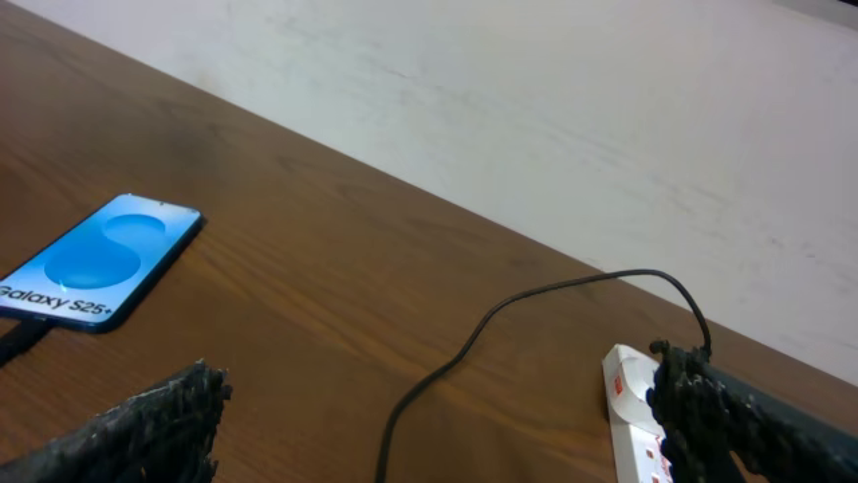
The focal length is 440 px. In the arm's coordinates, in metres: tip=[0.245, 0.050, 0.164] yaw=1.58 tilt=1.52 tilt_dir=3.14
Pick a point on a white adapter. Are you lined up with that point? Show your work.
White adapter: at (630, 366)
Going straight down, the gripper lands: below the picture
Offset right in the picture ≈ 0.207 m
Offset up in the picture ≈ 0.190 m
Picture right, in the arm's axes = (cos(yaw), sin(yaw)) = (cos(1.58), sin(1.58)) = (-0.009, 1.000)
Picture up, in the arm's axes = (-sin(yaw), cos(yaw)) = (-1.000, -0.009)
Move = offset right × picture right + offset up × picture up = 0.207 × (-0.009, 1.000) + 0.190 × (-1.000, -0.009) = (-0.192, 0.205) m
Target = tip + move = (0.245, 0.050) + (-0.192, 0.205) = (0.053, 0.255) m
Distance to move = √((-0.192)² + 0.205²) = 0.281 m
Lined up (within 0.02 m)? 0.281 ≥ 0.02, so no
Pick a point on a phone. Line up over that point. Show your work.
Phone: at (78, 287)
Going straight down, the gripper lands: below the picture
Offset right in the picture ≈ -0.193 m
Offset up in the picture ≈ 0.170 m
Picture right, in the arm's axes = (cos(yaw), sin(yaw)) = (cos(1.58), sin(1.58)) = (-0.009, 1.000)
Picture up, in the arm's axes = (-sin(yaw), cos(yaw)) = (-1.000, -0.009)
Move = offset right × picture right + offset up × picture up = -0.193 × (-0.009, 1.000) + 0.170 × (-1.000, -0.009) = (-0.168, -0.195) m
Target = tip + move = (0.245, 0.050) + (-0.168, -0.195) = (0.077, -0.145) m
Distance to move = √((-0.168)² + (-0.195)²) = 0.257 m
Lined up to begin with (within 0.02 m)? 0.257 ≥ 0.02, so no
